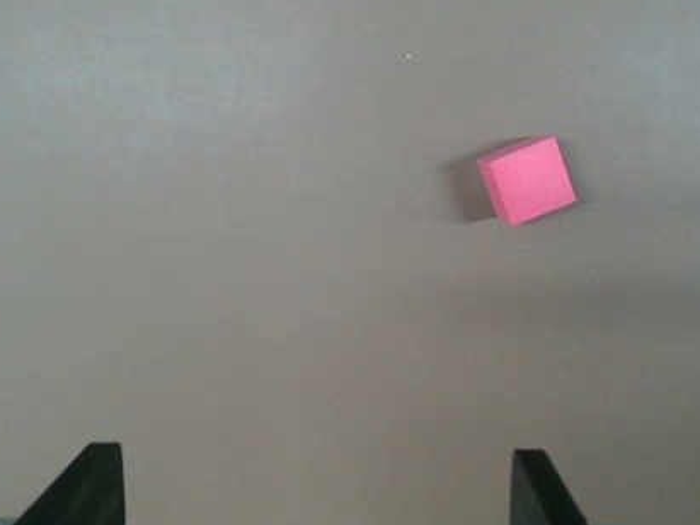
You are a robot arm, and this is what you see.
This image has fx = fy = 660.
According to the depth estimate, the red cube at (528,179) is 55.4 cm from the camera.
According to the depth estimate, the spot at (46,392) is 66.7 cm from the camera.
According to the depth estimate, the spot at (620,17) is 57.9 cm from the camera.
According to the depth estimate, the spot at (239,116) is 60.6 cm from the camera.
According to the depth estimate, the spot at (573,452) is 66.5 cm from the camera.
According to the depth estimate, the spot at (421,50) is 58.9 cm from the camera.
